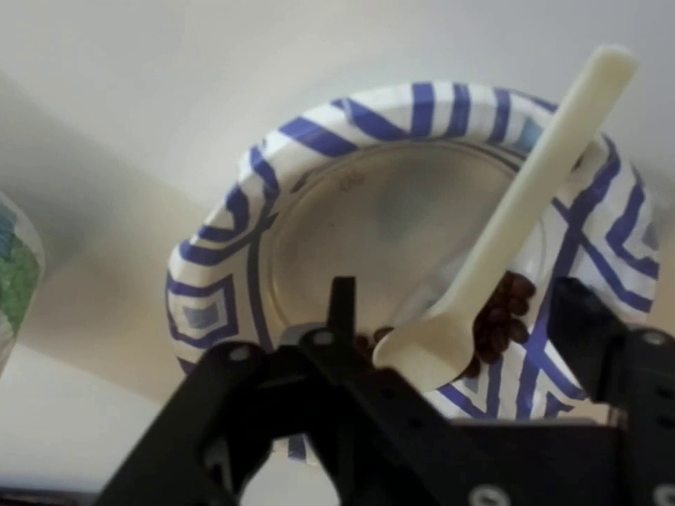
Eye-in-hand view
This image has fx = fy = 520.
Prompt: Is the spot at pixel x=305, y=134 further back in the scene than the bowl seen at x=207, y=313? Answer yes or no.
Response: No.

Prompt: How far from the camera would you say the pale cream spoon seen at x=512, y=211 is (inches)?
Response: Somewhere near 5.3 inches.

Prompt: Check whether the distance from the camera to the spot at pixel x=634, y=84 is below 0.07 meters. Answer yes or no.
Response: No.

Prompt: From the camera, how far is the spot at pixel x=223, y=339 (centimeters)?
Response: Roughly 16.0 centimeters.

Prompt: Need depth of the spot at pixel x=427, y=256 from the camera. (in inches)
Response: The camera is 7.4 inches from the spot at pixel x=427, y=256.

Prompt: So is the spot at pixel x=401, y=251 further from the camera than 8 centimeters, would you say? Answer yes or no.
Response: Yes.

